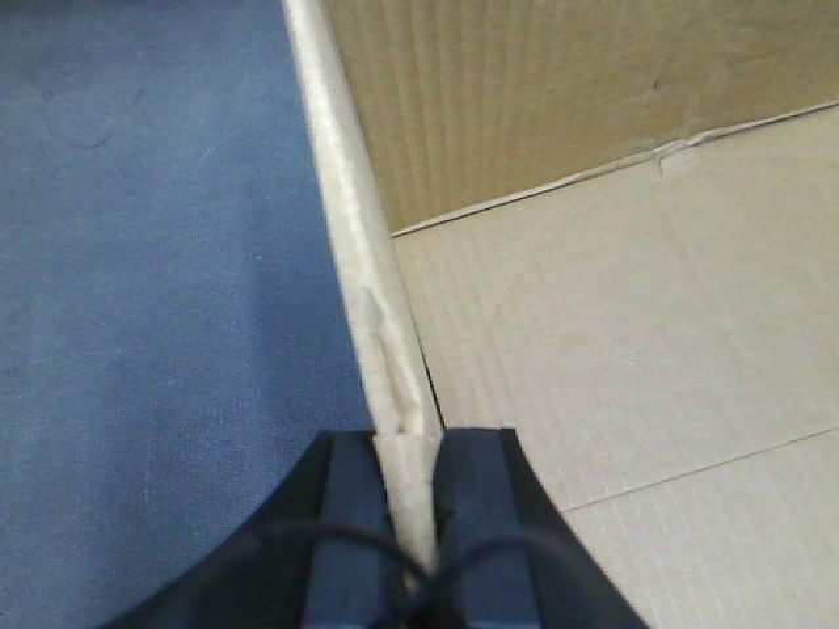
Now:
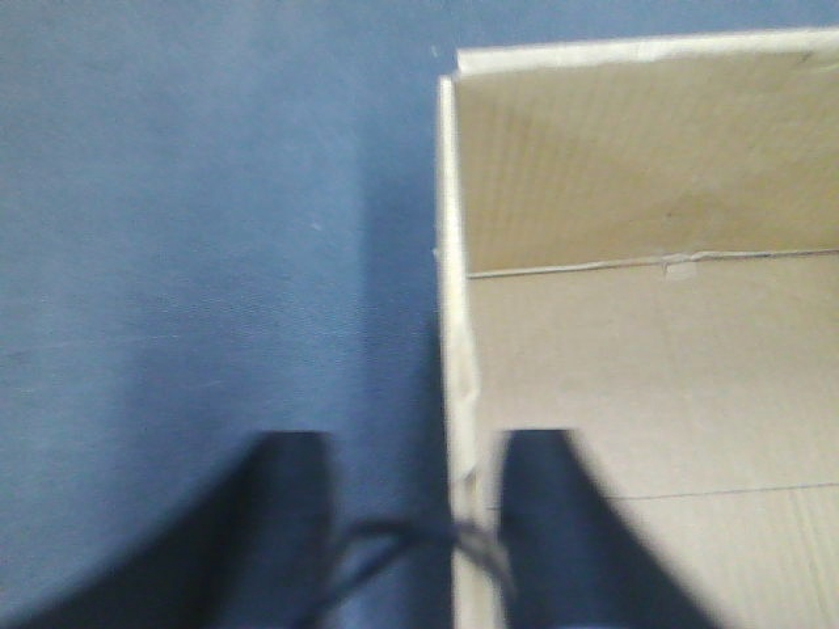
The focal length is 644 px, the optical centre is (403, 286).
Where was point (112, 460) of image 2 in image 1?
[99, 440]
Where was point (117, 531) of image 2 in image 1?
[103, 494]
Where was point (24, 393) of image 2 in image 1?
[28, 392]
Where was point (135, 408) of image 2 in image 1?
[120, 399]
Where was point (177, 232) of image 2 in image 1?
[157, 266]
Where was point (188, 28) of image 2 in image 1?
[168, 115]
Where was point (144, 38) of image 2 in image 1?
[133, 124]
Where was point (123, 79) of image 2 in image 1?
[116, 154]
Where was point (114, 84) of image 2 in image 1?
[108, 158]
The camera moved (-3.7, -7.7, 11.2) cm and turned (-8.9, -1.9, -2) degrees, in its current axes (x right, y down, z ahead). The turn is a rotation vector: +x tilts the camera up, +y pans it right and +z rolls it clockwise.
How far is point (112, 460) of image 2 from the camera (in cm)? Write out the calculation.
Match in image 1: (99, 440)
Lens distortion: small
With the camera's turn undone = (99, 440) rotated by (8.9, 1.9, 2) degrees = (128, 326)
Shift in y = 326 − 460 = -134 px
Pixels from centre = 326 − 286 = 40 px
Depth = (focal length × move down − pixels from centre × move ahead) ÷ shift = (644 × (-7.7) − 40 × 11.2) ÷ (-134) = (-4958.8 − 448) ÷ (-134) = -5406.8 ÷ (-134) = 40.3 cm
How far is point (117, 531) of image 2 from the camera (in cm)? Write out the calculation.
Match in image 1: (103, 494)
Lens distortion: small
With the camera's turn undone = (103, 494) rotated by (8.9, 1.9, 2) degrees = (134, 376)
Shift in y = 376 − 531 = -155 px
Pixels from centre = 376 − 286 = 90 px
Depth = (focal length × move down − pixels from centre × move ahead) ÷ shift = (644 × (-7.7) − 90 × 11.2) ÷ (-155) = (-4958.8 − 1008) ÷ (-155) = -5966.8 ÷ (-155) = 38.5 cm
